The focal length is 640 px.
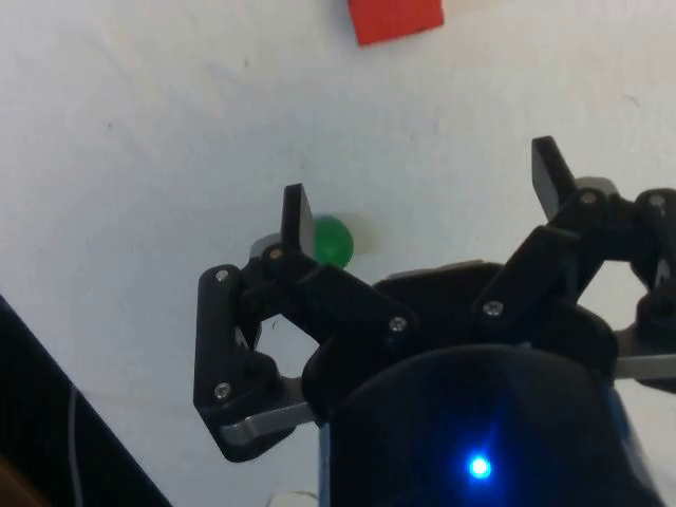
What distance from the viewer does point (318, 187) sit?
0.486 m

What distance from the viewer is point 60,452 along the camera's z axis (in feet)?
2.729

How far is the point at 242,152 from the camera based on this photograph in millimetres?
469

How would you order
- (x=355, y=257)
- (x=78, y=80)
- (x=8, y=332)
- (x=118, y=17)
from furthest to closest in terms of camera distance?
(x=8, y=332)
(x=355, y=257)
(x=78, y=80)
(x=118, y=17)

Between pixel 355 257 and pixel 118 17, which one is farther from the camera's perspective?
pixel 355 257

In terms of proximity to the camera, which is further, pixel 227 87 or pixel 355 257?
pixel 355 257

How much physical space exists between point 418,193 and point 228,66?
165 mm

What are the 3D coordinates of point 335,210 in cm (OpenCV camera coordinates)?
(-0.4, -4.2, 49.9)

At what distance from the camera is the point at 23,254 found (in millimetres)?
541

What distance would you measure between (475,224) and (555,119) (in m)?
0.099

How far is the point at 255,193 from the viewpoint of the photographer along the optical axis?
492mm

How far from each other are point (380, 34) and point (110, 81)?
194 mm

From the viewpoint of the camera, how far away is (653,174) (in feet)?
1.534

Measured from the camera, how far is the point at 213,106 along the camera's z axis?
44.6cm

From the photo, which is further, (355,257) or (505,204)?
(355,257)

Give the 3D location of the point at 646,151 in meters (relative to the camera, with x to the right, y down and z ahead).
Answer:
(0.216, -0.080, 0.456)

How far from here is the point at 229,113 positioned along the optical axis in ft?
1.474

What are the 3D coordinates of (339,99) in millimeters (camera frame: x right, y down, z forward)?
(0, -113, 439)

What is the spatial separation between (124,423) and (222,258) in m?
0.270

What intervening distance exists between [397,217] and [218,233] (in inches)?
5.72

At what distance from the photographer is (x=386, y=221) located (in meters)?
0.504

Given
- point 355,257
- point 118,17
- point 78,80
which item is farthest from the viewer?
point 355,257

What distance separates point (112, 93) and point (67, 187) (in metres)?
0.094
